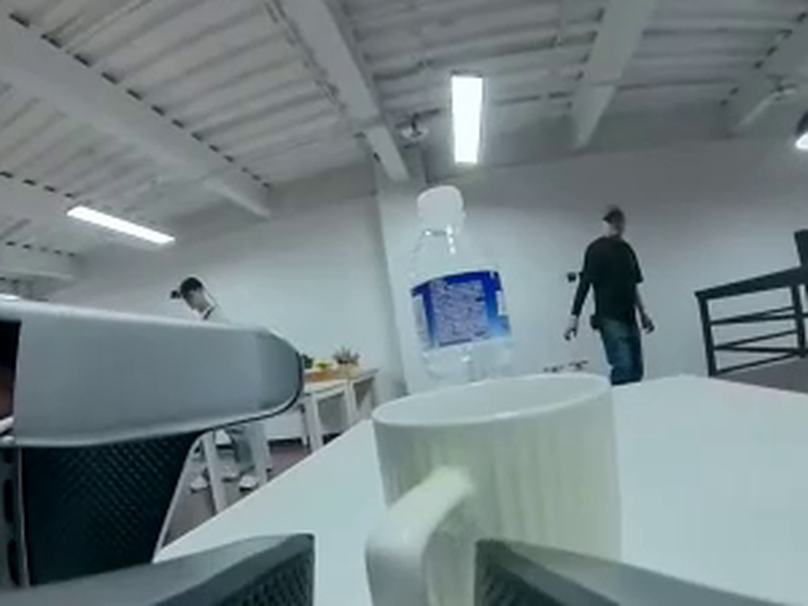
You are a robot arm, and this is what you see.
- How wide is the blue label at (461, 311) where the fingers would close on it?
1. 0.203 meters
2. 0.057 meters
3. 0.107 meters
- 2
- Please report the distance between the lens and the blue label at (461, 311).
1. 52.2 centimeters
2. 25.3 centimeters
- 2
